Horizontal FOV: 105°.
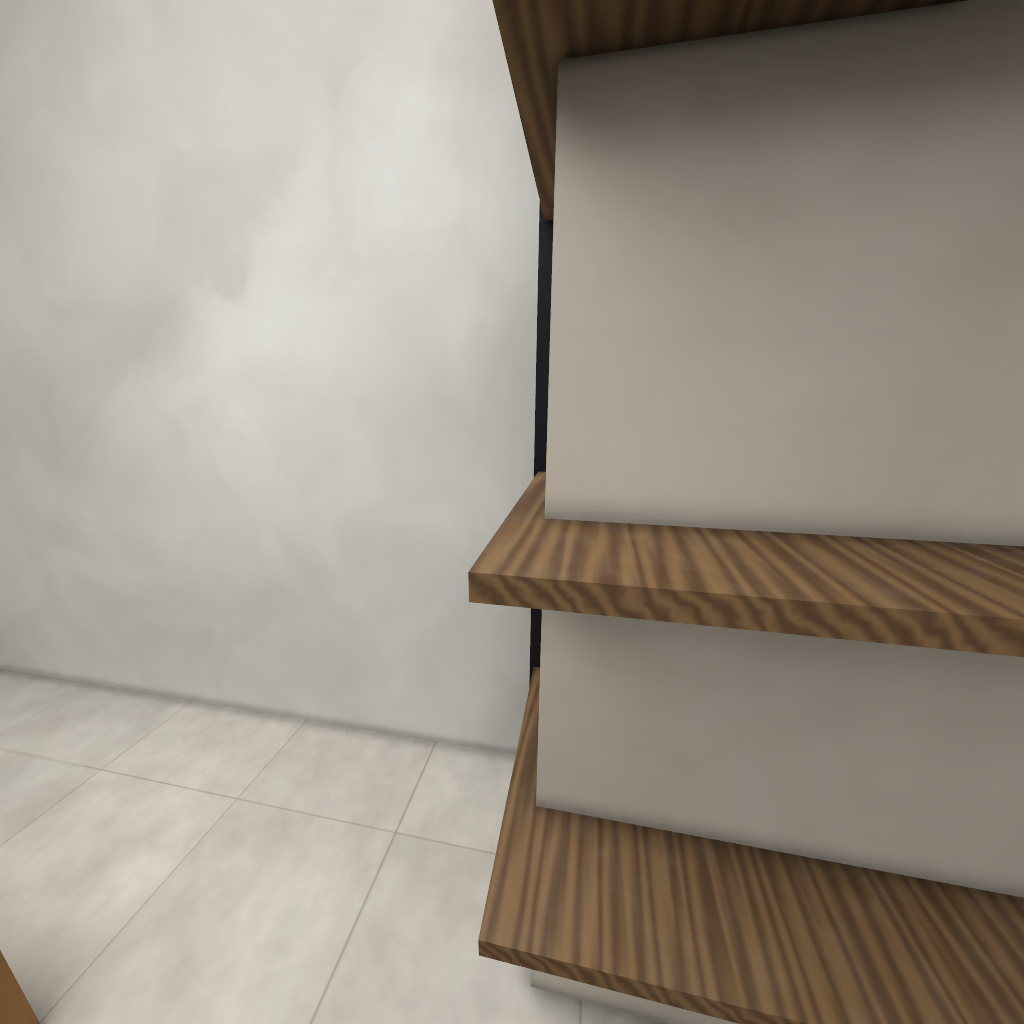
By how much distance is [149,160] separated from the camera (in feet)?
3.252

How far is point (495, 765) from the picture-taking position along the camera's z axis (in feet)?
4.110

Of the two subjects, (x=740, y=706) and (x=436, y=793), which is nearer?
(x=740, y=706)

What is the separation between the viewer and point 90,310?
3.734ft

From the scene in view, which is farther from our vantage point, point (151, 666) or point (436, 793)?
point (151, 666)

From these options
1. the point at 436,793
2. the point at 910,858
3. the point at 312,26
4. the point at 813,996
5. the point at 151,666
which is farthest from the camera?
the point at 151,666

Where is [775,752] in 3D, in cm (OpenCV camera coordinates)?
(36.6, 33.4, 54.1)

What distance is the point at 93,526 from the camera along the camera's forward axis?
1365 mm

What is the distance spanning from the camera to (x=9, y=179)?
1.075 meters

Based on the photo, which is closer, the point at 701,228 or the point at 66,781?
the point at 701,228

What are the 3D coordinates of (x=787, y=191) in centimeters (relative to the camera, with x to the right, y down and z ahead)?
(26.7, -31.1, 37.7)

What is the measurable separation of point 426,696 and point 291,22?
175.7 cm

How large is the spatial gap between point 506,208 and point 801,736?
112.2cm

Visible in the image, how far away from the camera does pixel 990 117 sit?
0.339 meters

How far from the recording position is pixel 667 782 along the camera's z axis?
23.14 inches

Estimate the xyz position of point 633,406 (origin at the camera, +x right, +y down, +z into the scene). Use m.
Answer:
(0.142, -0.123, 0.455)

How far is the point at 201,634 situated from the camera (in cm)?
141.0

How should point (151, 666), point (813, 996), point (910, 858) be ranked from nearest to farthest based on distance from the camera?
point (813, 996) → point (910, 858) → point (151, 666)

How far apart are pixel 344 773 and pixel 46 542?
1394mm

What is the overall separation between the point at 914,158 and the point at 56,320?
6.334ft

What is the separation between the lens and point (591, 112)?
1.275 feet

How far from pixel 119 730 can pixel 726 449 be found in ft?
6.760

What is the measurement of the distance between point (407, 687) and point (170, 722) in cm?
91.3
